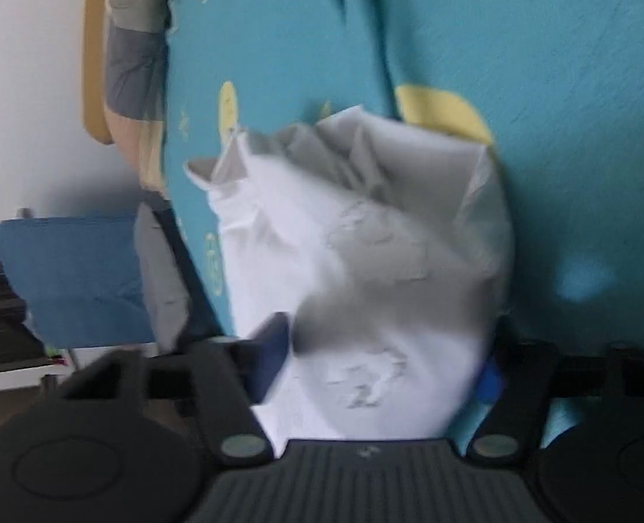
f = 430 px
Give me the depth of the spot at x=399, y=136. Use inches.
around 5.3 inches
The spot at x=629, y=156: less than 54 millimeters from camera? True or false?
false
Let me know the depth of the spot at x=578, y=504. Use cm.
around 4.2 centimeters
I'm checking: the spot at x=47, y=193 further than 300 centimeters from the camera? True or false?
false
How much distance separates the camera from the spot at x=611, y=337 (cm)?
around 10.5 centimeters
